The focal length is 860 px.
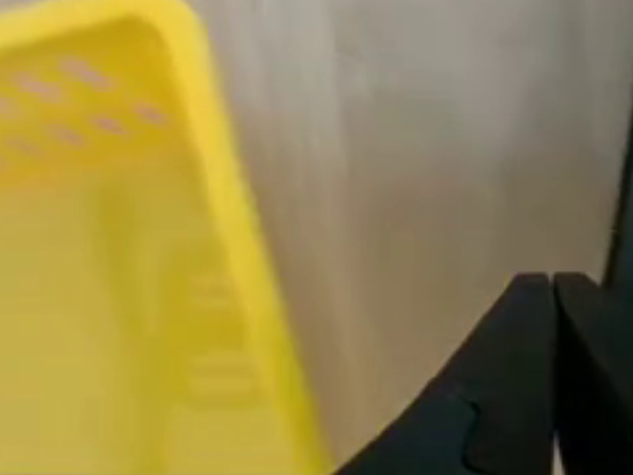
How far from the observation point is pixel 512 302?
93 millimetres

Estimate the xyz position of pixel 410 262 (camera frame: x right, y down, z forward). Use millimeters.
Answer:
(17, 4, 156)

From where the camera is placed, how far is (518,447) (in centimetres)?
6.2

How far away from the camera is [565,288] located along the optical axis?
0.097 meters

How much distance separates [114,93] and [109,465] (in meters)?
0.070

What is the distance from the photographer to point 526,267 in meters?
0.153

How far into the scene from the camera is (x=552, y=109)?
0.496 ft

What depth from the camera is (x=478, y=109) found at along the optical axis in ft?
0.502

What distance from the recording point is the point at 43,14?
10.4 centimetres

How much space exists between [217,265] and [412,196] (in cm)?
3.7

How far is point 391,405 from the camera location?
15.7cm

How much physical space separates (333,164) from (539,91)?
0.040 m

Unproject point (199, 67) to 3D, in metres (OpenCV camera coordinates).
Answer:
(-0.013, -0.020, 0.102)

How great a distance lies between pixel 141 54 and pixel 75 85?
0.55 inches

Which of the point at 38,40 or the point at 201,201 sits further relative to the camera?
the point at 201,201

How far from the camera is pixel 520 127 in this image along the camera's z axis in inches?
5.99

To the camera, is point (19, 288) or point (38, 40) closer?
point (38, 40)

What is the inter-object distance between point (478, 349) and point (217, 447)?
0.091 metres

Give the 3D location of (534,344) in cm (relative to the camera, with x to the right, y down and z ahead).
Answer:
(2.1, 1.0, 8.1)
